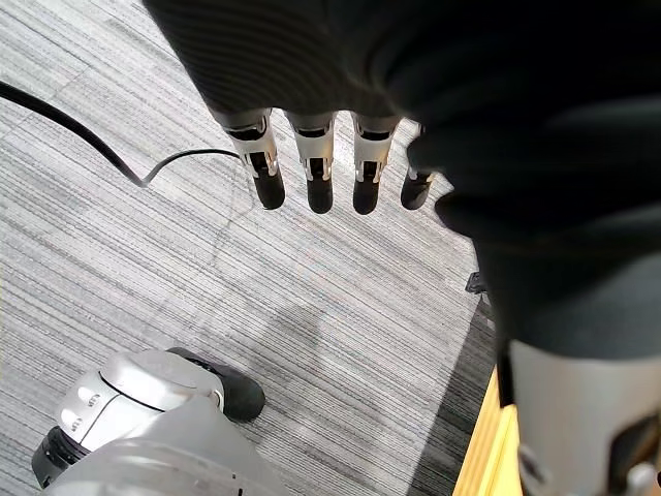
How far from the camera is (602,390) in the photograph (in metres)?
0.048

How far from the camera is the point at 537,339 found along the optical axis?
0.051 metres

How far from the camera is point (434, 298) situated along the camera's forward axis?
0.663m

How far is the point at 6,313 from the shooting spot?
432 mm

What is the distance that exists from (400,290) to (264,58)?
0.605 m

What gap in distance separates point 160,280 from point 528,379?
0.558 meters

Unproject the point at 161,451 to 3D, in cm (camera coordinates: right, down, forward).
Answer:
(-8.8, 9.6, 15.5)

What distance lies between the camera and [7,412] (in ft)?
1.335

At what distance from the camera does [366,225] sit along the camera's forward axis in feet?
2.156

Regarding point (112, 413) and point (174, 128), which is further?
point (174, 128)

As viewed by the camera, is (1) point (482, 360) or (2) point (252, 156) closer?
(2) point (252, 156)

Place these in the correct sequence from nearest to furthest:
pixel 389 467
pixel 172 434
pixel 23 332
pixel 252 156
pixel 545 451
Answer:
pixel 545 451 → pixel 252 156 → pixel 172 434 → pixel 23 332 → pixel 389 467

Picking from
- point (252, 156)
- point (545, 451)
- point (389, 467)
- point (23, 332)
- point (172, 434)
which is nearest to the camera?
point (545, 451)

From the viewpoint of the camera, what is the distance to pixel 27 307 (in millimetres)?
441

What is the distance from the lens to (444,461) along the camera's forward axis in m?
0.580

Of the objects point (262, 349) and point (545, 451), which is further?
point (262, 349)

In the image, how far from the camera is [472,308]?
0.687 meters

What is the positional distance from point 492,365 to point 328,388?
36.2cm

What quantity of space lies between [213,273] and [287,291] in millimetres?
132

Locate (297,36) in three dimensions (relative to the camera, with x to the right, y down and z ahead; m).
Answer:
(-0.008, -0.040, 0.057)

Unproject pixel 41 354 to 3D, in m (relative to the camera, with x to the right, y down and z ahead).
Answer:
(-0.418, 0.137, 0.435)

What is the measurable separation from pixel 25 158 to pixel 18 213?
92 mm

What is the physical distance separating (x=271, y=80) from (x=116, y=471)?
16.7cm
